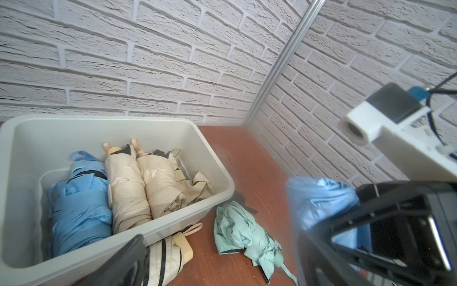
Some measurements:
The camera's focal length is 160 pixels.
Gripper needs to go left or right to reach the beige umbrella seen at (129, 206)? Reply in plain English. Should be left.
what sideways move puts the gripper in line with the off-white storage box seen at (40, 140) (inches)? Reply in plain English. Probably 11.0 inches to the left.
The blue fabric seen at (78, 197), left of the hand or right of it? Reply in plain English. Easy: left.
How far is the blue fabric seen at (78, 197) beyond where the jaws currently end, along the gripper axis (inches)? Reply in plain English. Close to 4.7 inches.
tcp to the beige umbrella seen at (129, 206) along the approach axis, how far
Use inches. Reply in plain English. That'd be 4.8 inches.
